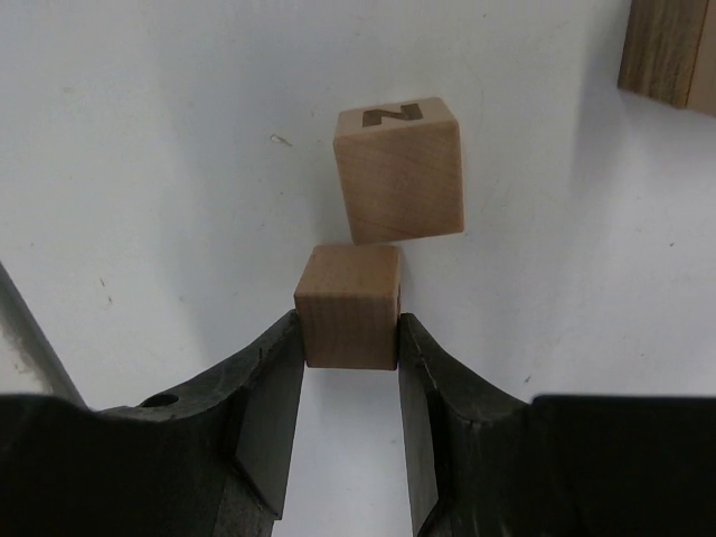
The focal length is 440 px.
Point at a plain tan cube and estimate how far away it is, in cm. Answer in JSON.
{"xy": [347, 297], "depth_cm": 12.7}
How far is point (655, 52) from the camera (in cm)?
10.6
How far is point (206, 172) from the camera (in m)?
0.139
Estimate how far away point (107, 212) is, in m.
0.147
